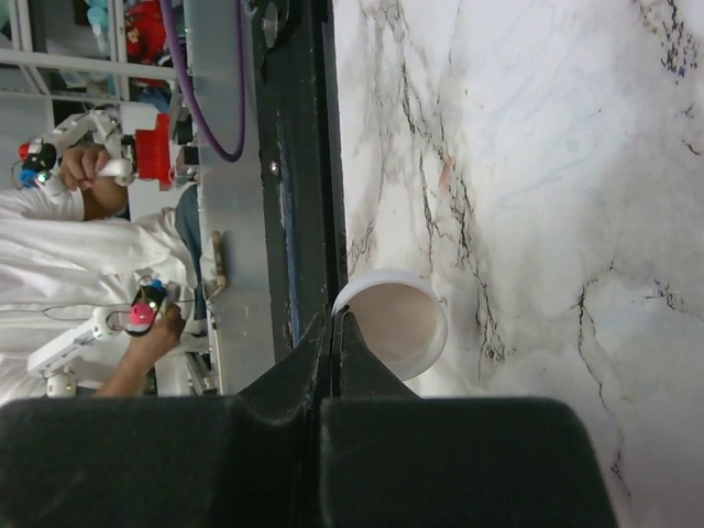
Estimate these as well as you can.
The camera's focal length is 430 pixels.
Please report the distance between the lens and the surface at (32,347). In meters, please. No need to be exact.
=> about 1.00 meters
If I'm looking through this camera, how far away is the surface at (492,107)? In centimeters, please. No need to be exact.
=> about 14 centimeters
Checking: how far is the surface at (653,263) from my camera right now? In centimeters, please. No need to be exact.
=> about 10 centimeters
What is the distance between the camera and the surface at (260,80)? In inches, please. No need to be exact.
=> about 14 inches
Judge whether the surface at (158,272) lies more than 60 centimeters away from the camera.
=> yep
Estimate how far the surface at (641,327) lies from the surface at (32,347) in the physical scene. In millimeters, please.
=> about 1234 millimeters
